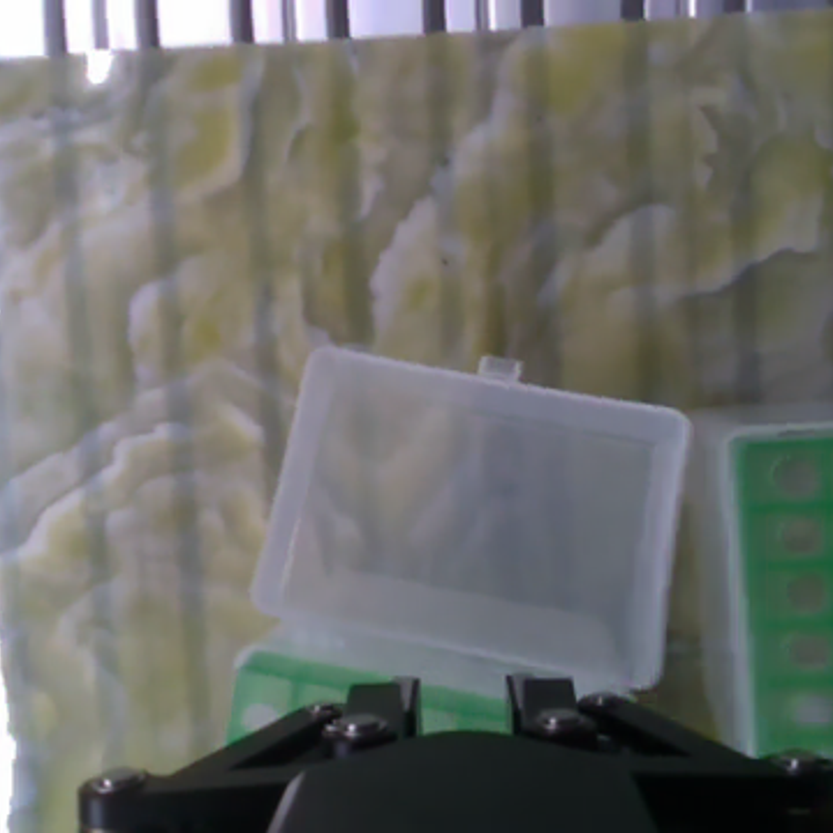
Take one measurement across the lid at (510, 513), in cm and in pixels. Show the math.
Actual span ~ 16.5 cm
Opposite edges: (283, 468), (671, 546)
Apparent span = sqrt((671 - 283)**2 + (546 - 468)**2) = 396 px
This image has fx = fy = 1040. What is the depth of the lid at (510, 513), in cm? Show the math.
Depth = focal length * actual span / apparent span = 1040 * 16.5 / 396 = 43.3 cm
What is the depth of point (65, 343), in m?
0.445
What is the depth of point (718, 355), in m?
0.425
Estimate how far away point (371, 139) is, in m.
0.429
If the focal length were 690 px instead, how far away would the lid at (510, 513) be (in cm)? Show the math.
Depth = focal length * actual span / apparent span = 690 * 16.5 / 396 = 28.8 cm
